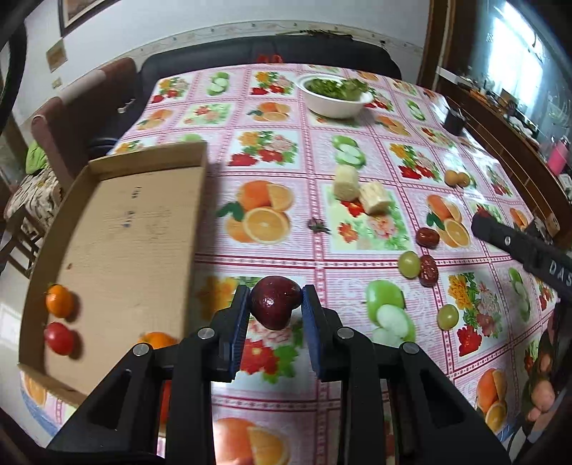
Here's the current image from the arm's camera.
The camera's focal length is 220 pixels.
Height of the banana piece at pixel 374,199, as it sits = 28 mm
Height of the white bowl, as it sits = 42 mm
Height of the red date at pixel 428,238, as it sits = 16 mm
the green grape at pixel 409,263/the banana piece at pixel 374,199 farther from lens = The banana piece
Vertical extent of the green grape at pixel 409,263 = 18 mm
